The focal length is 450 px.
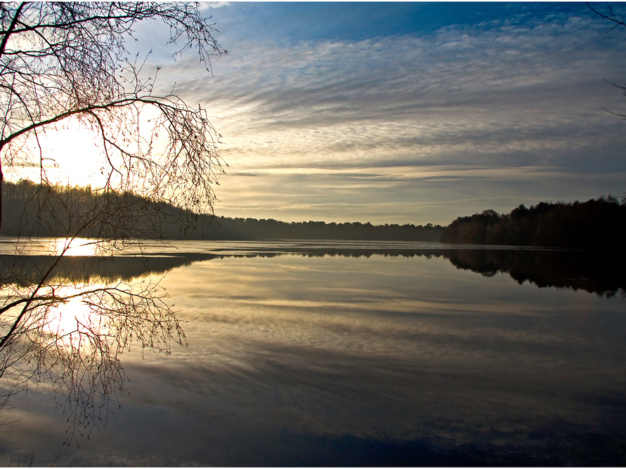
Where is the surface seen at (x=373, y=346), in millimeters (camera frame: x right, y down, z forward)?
(1196, 2220, 8987)

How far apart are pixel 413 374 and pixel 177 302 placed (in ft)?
25.0

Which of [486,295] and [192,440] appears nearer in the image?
[192,440]

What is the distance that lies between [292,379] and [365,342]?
2515 mm

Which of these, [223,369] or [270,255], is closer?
[223,369]

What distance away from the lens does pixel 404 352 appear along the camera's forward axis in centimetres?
863

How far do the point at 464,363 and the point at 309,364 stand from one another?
2.75 metres

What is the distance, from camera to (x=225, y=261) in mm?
27034

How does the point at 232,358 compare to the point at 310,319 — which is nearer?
the point at 232,358

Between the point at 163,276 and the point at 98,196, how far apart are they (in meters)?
15.0

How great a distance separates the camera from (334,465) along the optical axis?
16.2 ft

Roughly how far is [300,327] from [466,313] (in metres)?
4.96

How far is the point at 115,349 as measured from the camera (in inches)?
328

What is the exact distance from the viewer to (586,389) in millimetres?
6975

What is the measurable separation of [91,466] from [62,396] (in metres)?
2.01

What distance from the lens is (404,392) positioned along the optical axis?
21.9ft

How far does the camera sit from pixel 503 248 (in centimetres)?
6022

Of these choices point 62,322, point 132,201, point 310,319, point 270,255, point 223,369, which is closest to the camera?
point 132,201

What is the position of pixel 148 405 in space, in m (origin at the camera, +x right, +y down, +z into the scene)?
(-2.26, 2.36, 6.24)

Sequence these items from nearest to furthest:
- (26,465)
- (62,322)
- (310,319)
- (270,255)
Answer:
(26,465) < (62,322) < (310,319) < (270,255)

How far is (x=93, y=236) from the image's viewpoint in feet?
13.7

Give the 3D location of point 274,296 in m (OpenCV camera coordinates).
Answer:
(-1.22, 1.96, 14.32)

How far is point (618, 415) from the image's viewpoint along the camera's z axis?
609cm
